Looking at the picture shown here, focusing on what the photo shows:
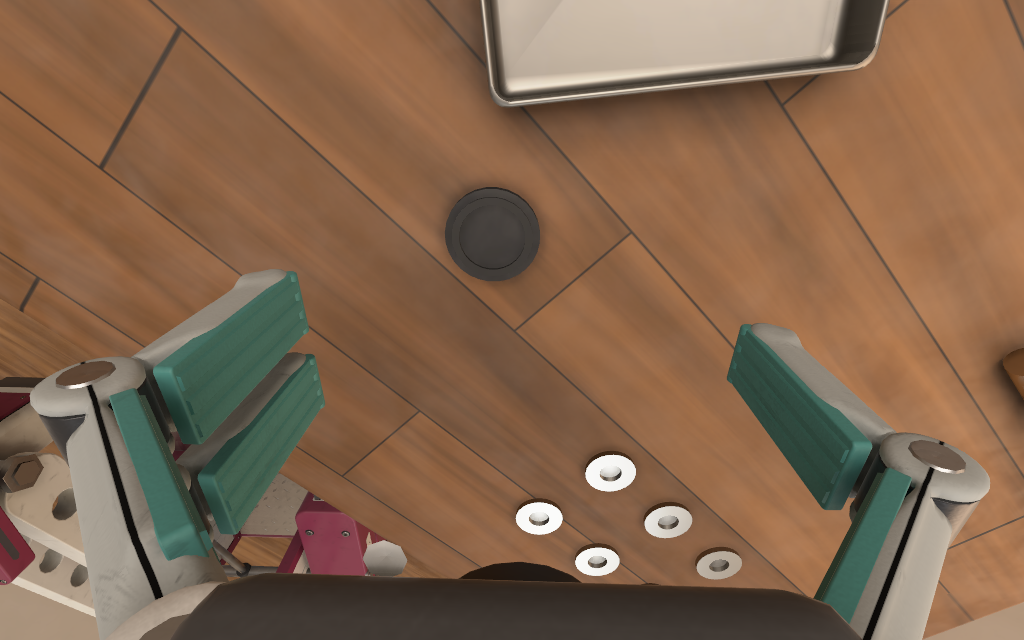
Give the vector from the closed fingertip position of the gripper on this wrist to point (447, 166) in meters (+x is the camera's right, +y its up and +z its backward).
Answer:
(-0.036, 0.087, -0.106)

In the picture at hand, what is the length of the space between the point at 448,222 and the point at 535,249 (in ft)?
0.162

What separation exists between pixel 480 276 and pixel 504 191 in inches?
1.95

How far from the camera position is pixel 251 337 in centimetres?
10.4

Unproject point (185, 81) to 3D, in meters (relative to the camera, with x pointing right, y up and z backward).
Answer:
(-0.159, 0.116, -0.223)

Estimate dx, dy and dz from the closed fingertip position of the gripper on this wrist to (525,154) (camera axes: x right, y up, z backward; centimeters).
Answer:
(0.4, 9.2, -10.2)

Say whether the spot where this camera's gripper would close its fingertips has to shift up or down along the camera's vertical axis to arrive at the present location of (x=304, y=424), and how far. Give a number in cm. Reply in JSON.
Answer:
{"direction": "down", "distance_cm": 2.2}

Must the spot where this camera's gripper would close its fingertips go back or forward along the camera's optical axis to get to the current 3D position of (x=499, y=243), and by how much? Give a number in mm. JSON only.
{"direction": "forward", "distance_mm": 119}

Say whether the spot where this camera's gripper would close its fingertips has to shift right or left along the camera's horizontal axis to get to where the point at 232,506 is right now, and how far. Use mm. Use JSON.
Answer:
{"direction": "left", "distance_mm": 62}

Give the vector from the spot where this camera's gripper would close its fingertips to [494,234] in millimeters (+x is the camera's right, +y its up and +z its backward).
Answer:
(-12, 54, -117)

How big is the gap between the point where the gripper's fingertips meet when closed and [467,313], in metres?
0.149

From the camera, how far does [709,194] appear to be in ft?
0.793

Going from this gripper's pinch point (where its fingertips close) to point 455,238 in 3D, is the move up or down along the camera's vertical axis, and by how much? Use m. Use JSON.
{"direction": "up", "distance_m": 0.052}

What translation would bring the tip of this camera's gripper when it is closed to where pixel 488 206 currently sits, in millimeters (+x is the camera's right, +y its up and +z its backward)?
(-15, 67, -110)

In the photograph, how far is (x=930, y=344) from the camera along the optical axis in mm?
280

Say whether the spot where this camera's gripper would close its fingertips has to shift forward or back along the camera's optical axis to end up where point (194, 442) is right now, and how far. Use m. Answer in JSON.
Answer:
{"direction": "back", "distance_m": 0.044}

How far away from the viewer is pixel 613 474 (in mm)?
336

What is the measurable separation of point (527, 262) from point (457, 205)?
0.049 m

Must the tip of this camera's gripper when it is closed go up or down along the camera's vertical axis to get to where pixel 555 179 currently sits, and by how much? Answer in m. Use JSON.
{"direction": "up", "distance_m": 0.081}

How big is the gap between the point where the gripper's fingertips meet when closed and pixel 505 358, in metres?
0.161
